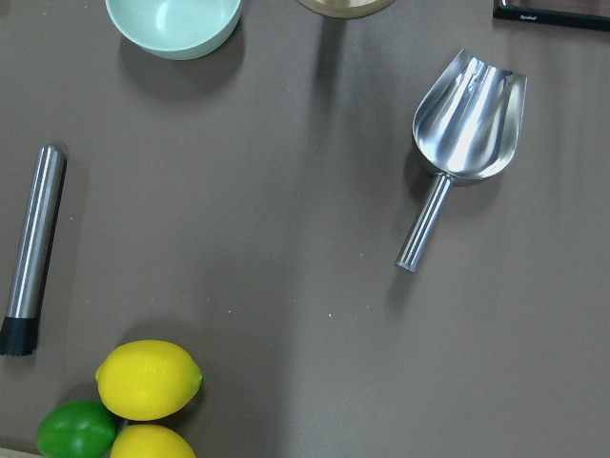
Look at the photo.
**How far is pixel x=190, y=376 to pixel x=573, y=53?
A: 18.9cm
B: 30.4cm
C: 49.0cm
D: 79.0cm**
C

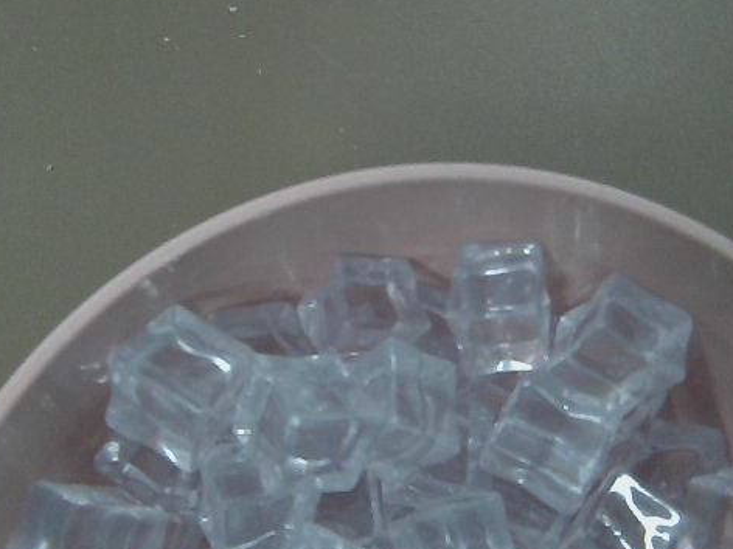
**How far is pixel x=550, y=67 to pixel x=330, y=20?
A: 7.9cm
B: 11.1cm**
A

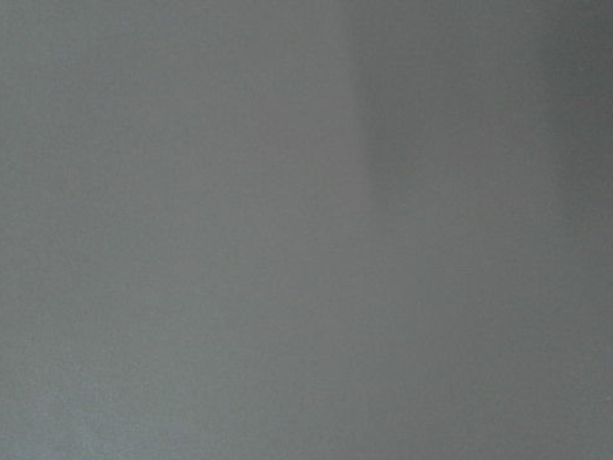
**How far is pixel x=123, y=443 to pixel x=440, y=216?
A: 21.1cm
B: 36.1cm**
A

